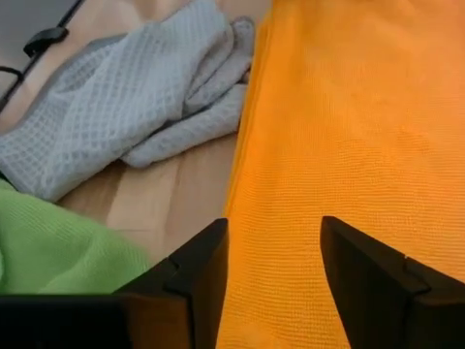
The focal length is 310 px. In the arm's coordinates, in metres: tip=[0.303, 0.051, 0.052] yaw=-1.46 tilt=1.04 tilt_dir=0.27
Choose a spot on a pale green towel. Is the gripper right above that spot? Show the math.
Pale green towel: pixel (15, 246)
Going straight down, the gripper lands at: (295, 286)
Offset right in the picture ≈ -0.168 m
Offset up in the picture ≈ 0.031 m
Picture right, in the arm's axes = (cos(yaw), sin(yaw)) = (cos(-1.46), sin(-1.46)) = (0.111, -0.994)
Picture up, in the arm's axes = (-sin(yaw), cos(yaw)) = (0.994, 0.111)
Move = offset right · picture right + offset up · picture up = -0.168 · (0.111, -0.994) + 0.031 · (0.994, 0.111) = (0.012, 0.170) m
New position = tip + move = (0.303, 0.051) + (0.012, 0.170) = (0.315, 0.221) m
Distance to move = √(0.012² + 0.170²) = 0.170 m
Lined up (within 0.02 m)? 0.170 ≥ 0.02, so no
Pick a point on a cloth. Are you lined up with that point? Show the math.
Cloth: pixel (143, 97)
Going straight down, the gripper lands at: (295, 286)
Offset right in the picture ≈ -0.091 m
Offset up in the picture ≈ 0.130 m
Picture right, in the arm's axes = (cos(yaw), sin(yaw)) = (cos(-1.46), sin(-1.46)) = (0.111, -0.994)
Picture up, in the arm's axes = (-sin(yaw), cos(yaw)) = (0.994, 0.111)
Move = offset right · picture right + offset up · picture up = -0.091 · (0.111, -0.994) + 0.130 · (0.994, 0.111) = (0.119, 0.105) m
New position = tip + move = (0.303, 0.051) + (0.119, 0.105) = (0.422, 0.156) m
Distance to move = √(0.119² + 0.105²) = 0.159 m
Lined up (within 0.02 m)? 0.159 ≥ 0.02, so no
